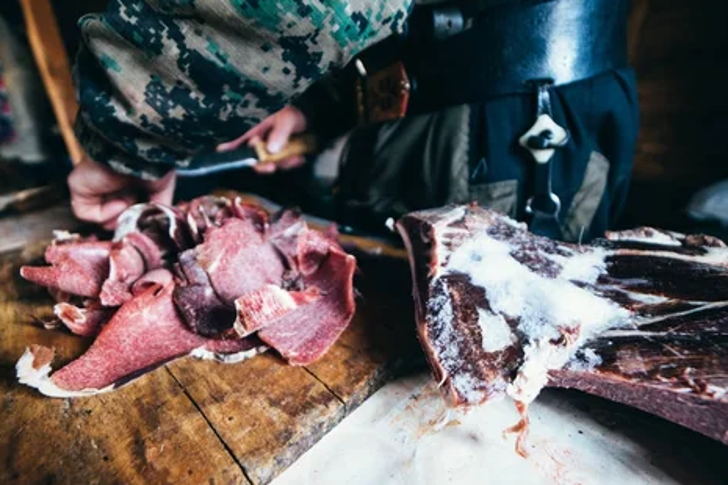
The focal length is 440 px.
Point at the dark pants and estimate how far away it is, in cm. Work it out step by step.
Position in the image: (500, 160)
Edge pixels: (340, 182), (634, 141)
Span in the image = √((634 - 340)² + (182 - 141)²) = 297 px
Real span ≈ 33.2 cm
Distance from the camera = focal length · real span / span in the image = 440 · 33.2 / 297 = 49.2 cm
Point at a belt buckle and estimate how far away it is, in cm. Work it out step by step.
Position in the image: (382, 93)
Edge pixels: (365, 124), (396, 61)
Span in the image = √((396 - 365)² + (124 - 61)²) = 70 px
Real span ≈ 9.1 cm
Distance from the camera = focal length · real span / span in the image = 440 · 9.1 / 70 = 57.2 cm
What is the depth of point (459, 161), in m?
0.49
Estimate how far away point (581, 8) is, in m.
0.43
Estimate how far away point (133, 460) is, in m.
0.29
